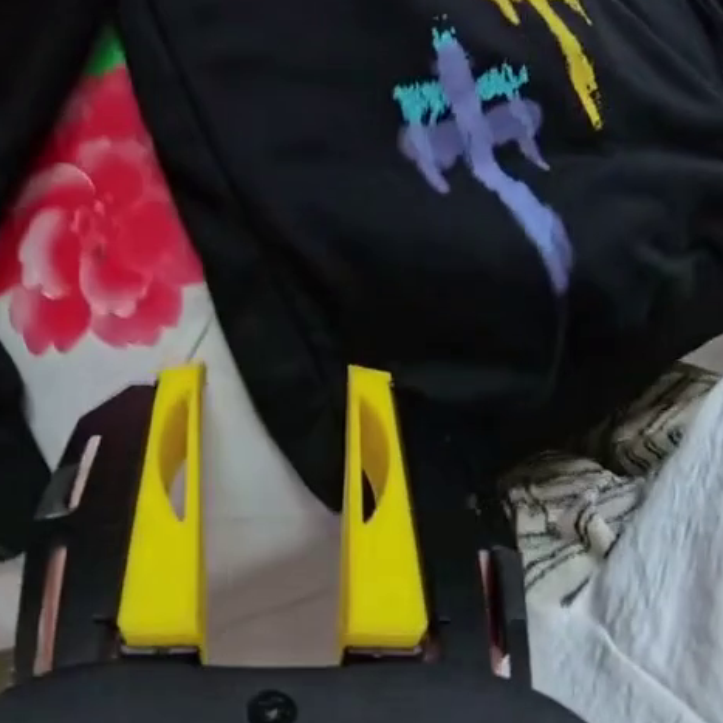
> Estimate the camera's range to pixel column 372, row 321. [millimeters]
200 millimeters
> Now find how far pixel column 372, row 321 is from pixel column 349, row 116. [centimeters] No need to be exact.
10 centimeters
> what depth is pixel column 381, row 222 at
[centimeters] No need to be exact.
19 centimeters
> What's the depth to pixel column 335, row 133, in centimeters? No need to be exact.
19 centimeters
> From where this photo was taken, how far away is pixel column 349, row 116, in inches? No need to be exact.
8 inches
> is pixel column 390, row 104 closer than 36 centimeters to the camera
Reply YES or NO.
YES
